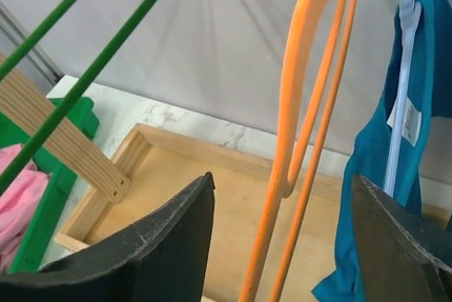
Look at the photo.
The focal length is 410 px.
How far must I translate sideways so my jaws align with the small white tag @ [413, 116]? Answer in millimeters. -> Right by 74 mm.
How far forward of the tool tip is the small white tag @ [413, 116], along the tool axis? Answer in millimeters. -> Around 75 mm.
